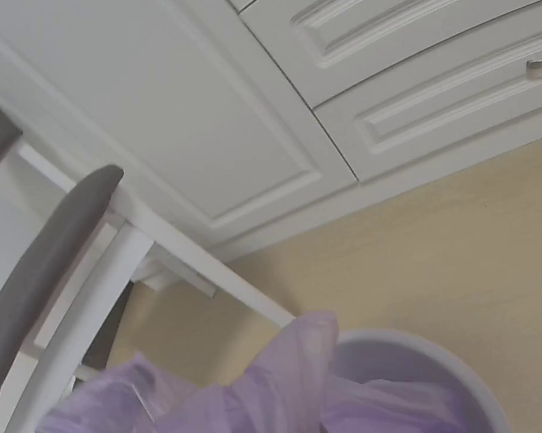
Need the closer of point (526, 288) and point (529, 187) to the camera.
I'd say point (526, 288).
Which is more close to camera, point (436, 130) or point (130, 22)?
Point (130, 22), by the look of it.
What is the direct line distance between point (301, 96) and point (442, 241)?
The distance is about 33.9cm.
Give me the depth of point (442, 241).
Roughly 48.6cm from the viewpoint.
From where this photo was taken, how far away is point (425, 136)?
I'd say 49.4cm.
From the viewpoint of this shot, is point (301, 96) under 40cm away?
No.
